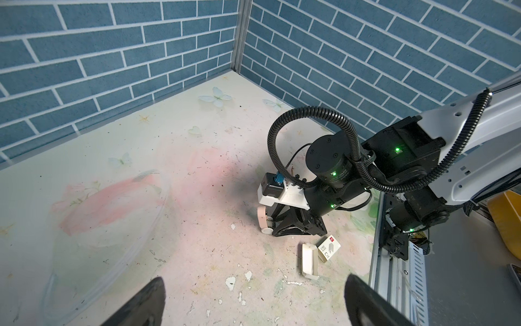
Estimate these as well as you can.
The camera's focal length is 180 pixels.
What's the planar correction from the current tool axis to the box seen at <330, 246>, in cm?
17.4 to the right, 22.0 down
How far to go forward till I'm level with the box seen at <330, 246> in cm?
23.5
